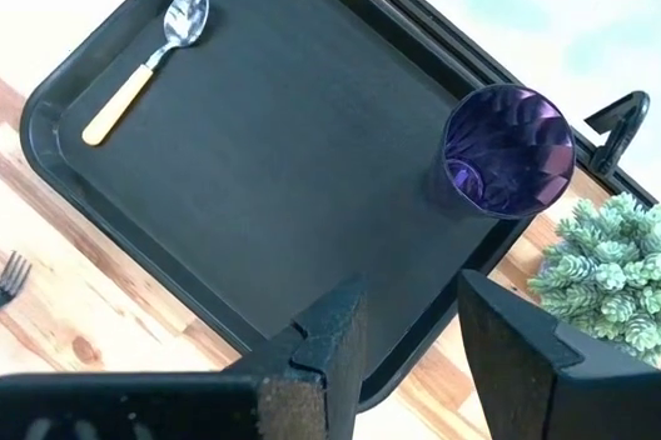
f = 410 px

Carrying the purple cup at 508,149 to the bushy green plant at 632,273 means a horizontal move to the right in the frame.
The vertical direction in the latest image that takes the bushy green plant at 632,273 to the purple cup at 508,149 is up.
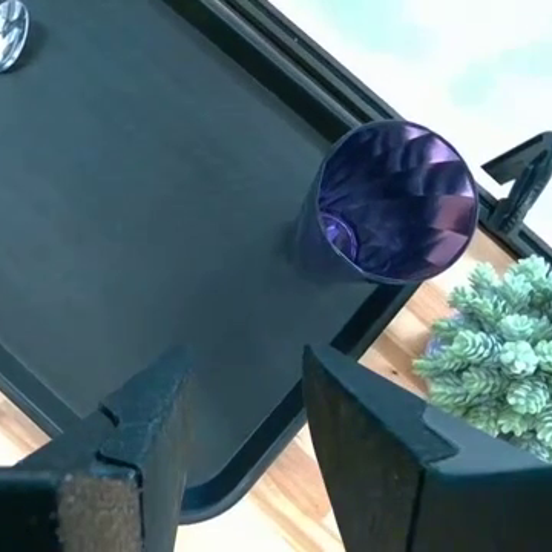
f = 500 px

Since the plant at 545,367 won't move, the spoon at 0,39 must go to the right in the image to meet it.
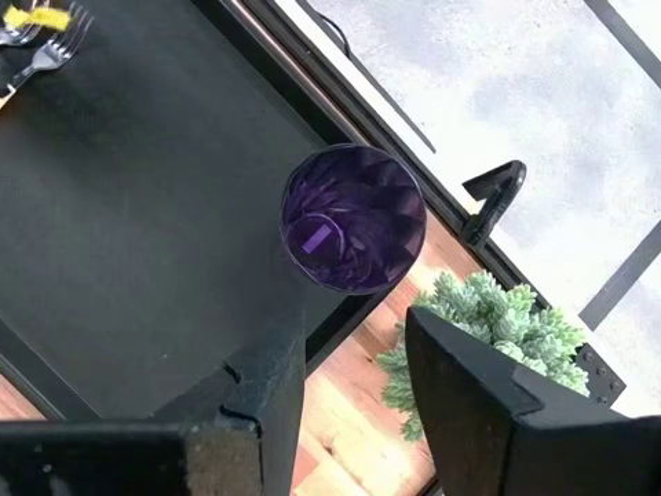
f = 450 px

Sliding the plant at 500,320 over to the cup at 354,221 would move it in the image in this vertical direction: up.
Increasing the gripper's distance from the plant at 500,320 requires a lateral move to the left.
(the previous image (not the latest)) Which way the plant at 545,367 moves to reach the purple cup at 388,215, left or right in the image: left.
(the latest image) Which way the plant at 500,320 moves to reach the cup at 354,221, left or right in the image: left.
